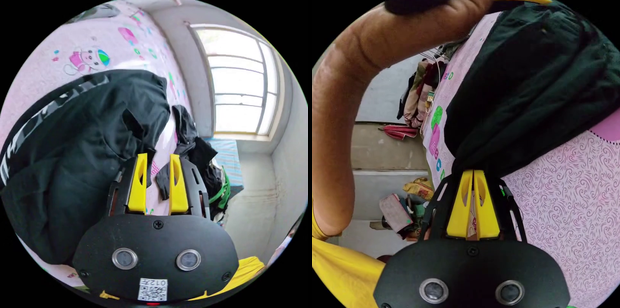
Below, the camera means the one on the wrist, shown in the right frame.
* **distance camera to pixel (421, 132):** 721 millimetres
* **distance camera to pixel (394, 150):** 1383 millimetres
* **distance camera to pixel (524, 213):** 101 millimetres
